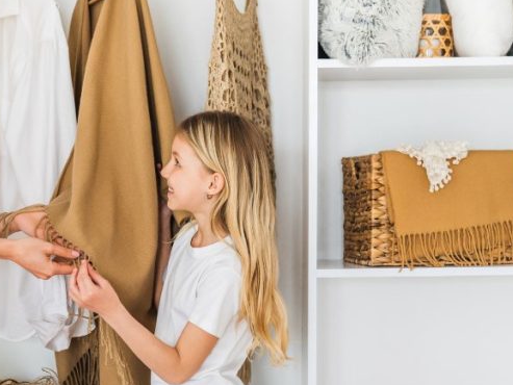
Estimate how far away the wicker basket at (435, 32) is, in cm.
193.9
